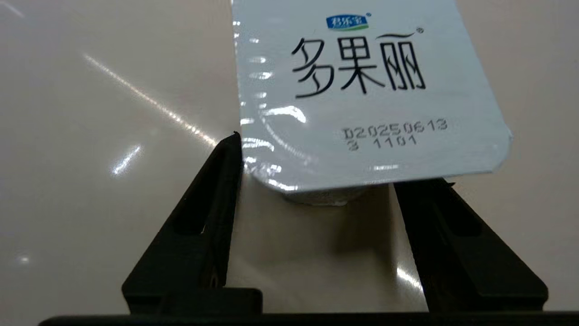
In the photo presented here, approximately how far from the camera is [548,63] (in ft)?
0.45

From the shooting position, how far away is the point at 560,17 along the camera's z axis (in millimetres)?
146

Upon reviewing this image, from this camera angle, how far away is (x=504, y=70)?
13.5cm

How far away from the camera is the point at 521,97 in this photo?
13.2cm

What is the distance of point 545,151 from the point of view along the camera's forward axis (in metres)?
0.13

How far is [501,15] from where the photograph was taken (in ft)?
0.47

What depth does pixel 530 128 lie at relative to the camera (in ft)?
0.42

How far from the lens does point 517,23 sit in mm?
142

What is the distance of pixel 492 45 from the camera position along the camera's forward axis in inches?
5.43
